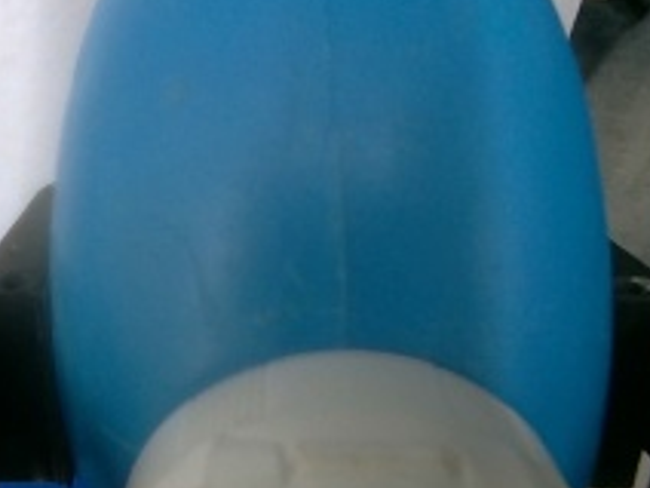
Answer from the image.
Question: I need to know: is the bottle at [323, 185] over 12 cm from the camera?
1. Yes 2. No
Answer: 2

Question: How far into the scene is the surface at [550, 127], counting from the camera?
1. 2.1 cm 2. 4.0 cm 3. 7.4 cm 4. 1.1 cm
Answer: 3

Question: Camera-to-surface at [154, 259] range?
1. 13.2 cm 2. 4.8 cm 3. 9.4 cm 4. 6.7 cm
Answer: 4

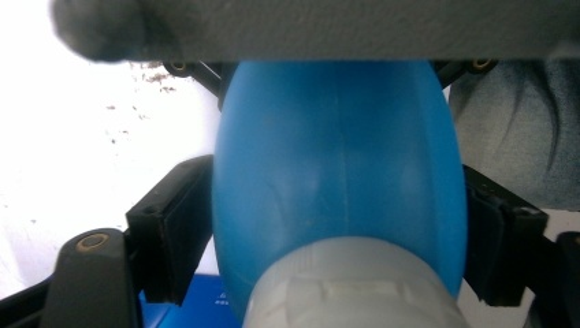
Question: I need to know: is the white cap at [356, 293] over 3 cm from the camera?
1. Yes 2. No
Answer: 1

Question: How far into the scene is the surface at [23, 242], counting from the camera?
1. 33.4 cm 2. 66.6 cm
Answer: 1

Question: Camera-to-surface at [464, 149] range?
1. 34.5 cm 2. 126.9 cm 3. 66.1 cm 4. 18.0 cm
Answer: 1

